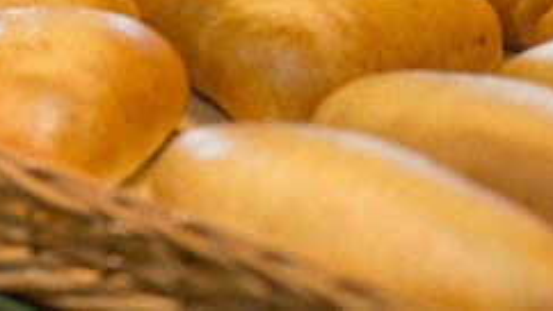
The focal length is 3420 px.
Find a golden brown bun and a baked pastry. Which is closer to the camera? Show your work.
Golden brown bun: pixel (538, 158), depth ≈ 97.3 cm
Baked pastry: pixel (311, 24), depth ≈ 109.0 cm
Compare the depths: 97.3 < 109.0
Closer: golden brown bun
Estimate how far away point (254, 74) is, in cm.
109.0
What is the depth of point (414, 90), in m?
1.014
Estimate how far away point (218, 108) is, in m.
1.115
